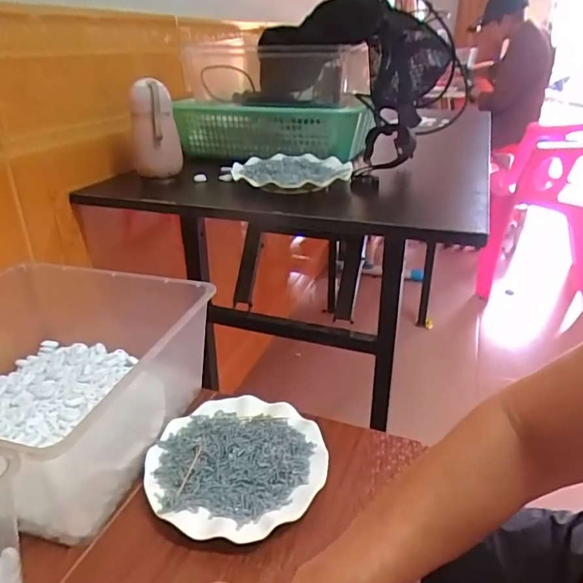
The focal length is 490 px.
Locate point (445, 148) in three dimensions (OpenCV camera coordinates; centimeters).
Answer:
(45.3, -42.0, 143.3)

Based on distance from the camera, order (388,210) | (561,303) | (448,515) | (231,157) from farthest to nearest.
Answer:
(561,303) > (231,157) > (388,210) > (448,515)

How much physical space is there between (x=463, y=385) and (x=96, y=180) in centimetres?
160.9

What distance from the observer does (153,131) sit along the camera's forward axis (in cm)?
76.9

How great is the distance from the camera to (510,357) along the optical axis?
1959 mm

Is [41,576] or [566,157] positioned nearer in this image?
[41,576]

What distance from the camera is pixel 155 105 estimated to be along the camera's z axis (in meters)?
0.749

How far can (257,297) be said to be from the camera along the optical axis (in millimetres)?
2184

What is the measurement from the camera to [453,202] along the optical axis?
64.77 inches

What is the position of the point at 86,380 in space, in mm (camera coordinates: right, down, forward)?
(-252, 110, 600)

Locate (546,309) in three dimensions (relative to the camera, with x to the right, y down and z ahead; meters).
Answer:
(1.085, 0.077, 2.077)

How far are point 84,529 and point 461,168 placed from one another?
1.497 m

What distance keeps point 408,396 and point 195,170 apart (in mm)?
1376

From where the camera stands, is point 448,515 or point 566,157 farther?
point 566,157

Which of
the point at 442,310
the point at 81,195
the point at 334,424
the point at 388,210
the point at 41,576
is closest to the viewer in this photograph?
the point at 41,576

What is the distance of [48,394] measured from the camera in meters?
0.580

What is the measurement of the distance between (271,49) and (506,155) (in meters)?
2.045

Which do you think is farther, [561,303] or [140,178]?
[561,303]

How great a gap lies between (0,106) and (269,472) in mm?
567

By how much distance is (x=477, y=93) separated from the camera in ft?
8.274

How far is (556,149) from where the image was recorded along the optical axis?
73.44 inches

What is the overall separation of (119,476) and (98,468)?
0.081 feet

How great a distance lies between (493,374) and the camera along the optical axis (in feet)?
6.400
